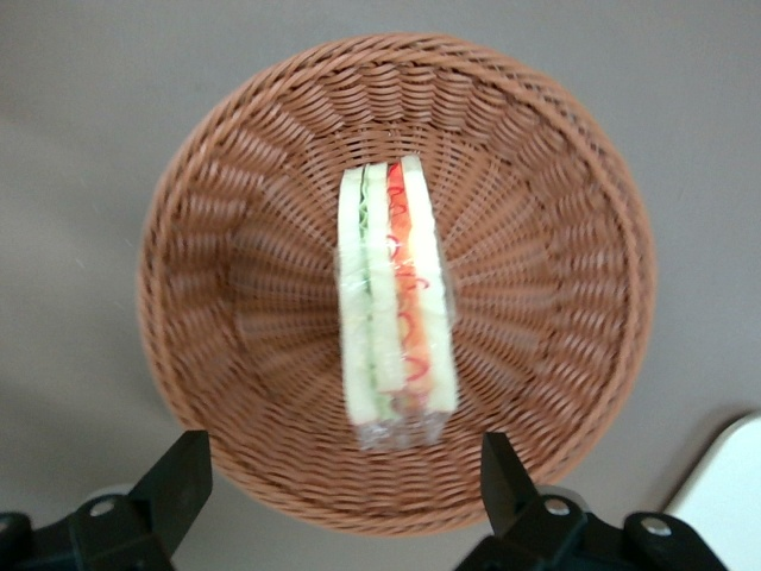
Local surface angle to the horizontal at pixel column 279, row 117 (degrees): 63
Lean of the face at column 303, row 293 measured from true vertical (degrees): 82
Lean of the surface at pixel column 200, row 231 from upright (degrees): 30
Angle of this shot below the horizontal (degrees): 78
